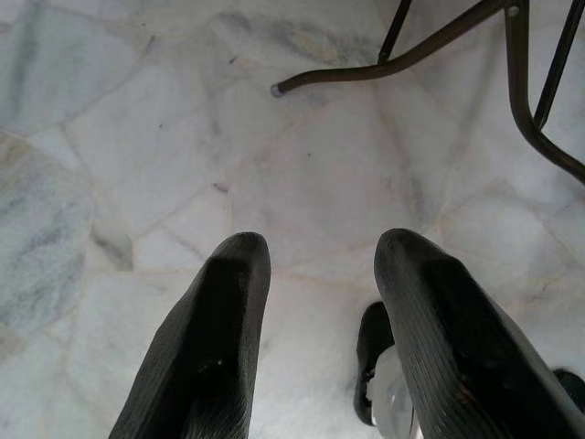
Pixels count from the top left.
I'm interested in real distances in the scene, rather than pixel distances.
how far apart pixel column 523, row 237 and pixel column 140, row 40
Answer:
About 88.7cm apart.
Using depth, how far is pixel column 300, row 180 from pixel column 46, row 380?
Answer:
Roughly 59.5cm.
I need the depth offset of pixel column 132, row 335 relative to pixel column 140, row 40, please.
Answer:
Around -15.9cm, I think.
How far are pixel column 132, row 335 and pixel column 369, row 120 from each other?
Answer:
Just about 59.7cm.
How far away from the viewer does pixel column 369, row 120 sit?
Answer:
The camera is 71.8cm from pixel column 369, row 120.
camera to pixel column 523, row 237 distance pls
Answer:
The depth is 65.4cm.
